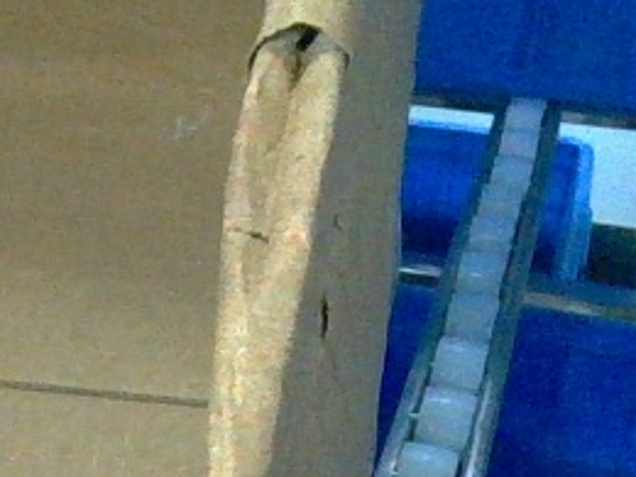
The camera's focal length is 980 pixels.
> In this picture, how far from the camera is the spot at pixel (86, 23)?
around 34.3 centimetres
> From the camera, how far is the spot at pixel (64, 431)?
around 26.9 centimetres
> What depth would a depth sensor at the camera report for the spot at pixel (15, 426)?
around 27.0 centimetres
